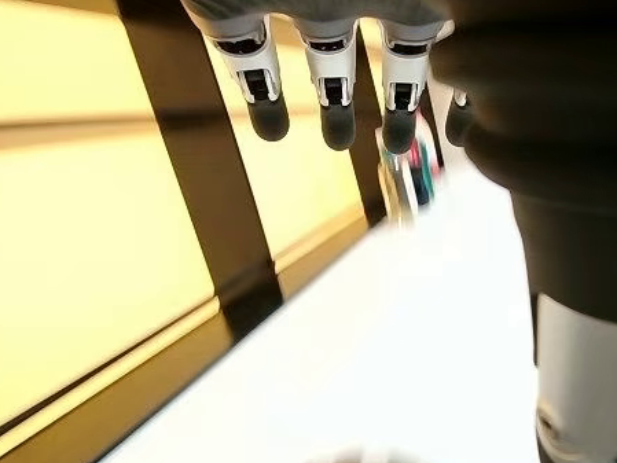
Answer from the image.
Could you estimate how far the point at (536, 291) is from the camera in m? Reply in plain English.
The scene depth at the point at (536, 291) is 0.071 m.

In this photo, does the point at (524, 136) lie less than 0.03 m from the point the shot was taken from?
no

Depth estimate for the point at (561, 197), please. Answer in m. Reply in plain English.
From the lens, the point at (561, 197) is about 0.056 m away.

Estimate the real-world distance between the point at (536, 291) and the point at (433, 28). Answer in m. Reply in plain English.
The Euclidean distance from the point at (536, 291) to the point at (433, 28) measures 0.092 m.

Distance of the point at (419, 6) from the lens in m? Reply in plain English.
In camera coordinates, the point at (419, 6) has a depth of 0.090 m.

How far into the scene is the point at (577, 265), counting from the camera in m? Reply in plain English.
Along the camera's viewing axis, the point at (577, 265) is 0.061 m out.

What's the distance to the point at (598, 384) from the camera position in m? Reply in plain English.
The point at (598, 384) appears at a camera distance of 0.067 m.

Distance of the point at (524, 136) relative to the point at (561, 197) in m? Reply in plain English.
The actual distance between the point at (561, 197) and the point at (524, 136) is close to 0.010 m.

